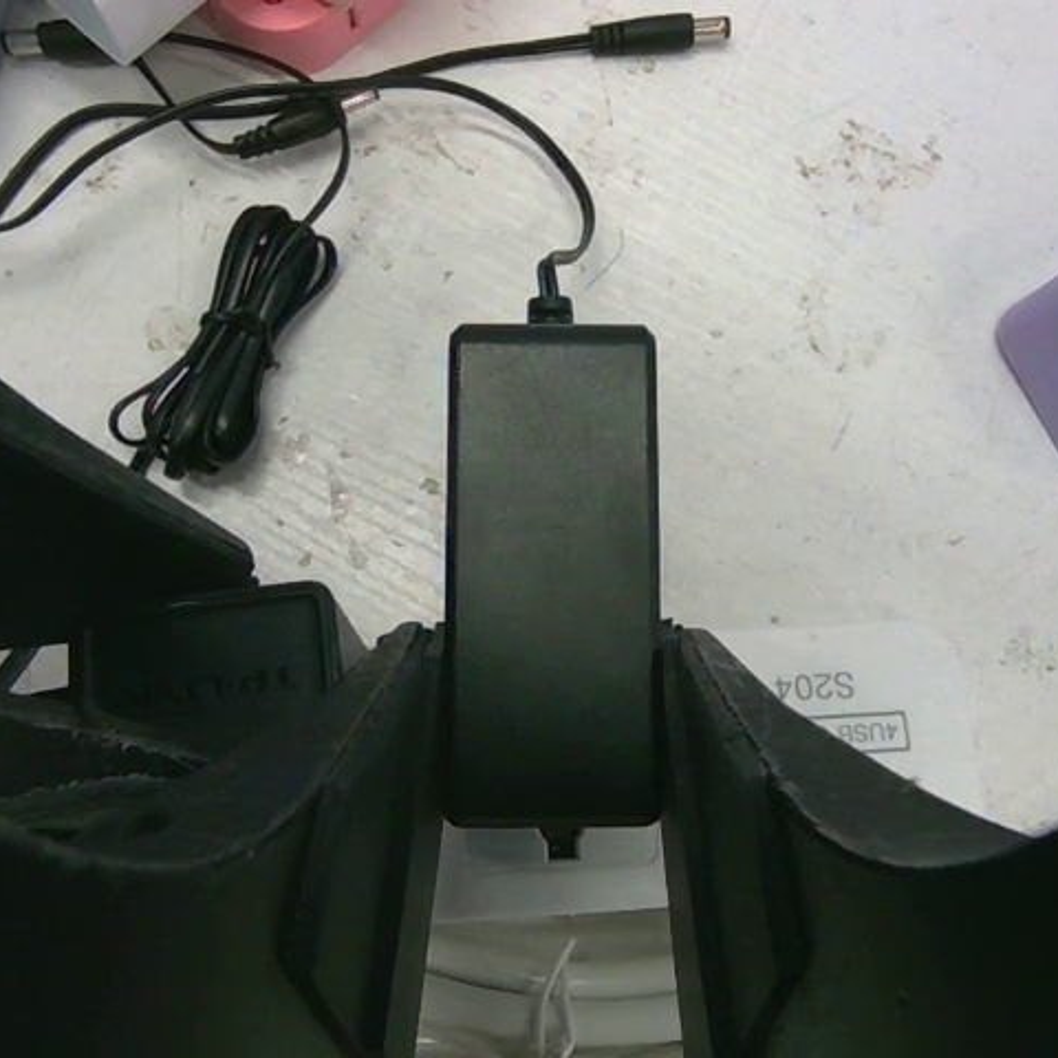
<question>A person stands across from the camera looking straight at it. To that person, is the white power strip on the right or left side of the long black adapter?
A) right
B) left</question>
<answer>B</answer>
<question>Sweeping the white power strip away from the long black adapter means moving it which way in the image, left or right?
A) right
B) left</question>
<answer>A</answer>
